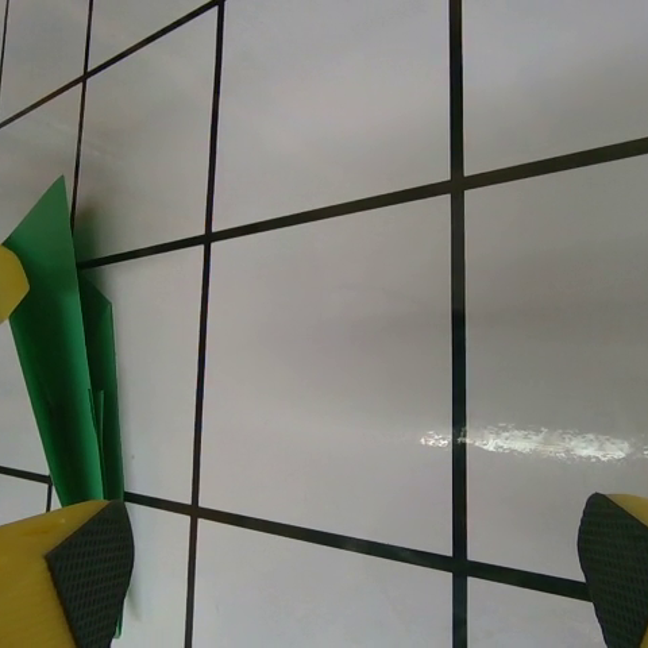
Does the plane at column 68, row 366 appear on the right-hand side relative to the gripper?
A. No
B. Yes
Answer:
A
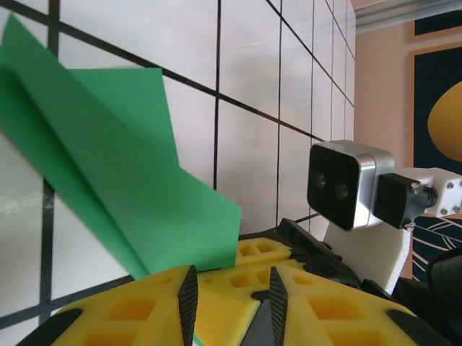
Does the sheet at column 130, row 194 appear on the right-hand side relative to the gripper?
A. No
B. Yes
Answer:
A
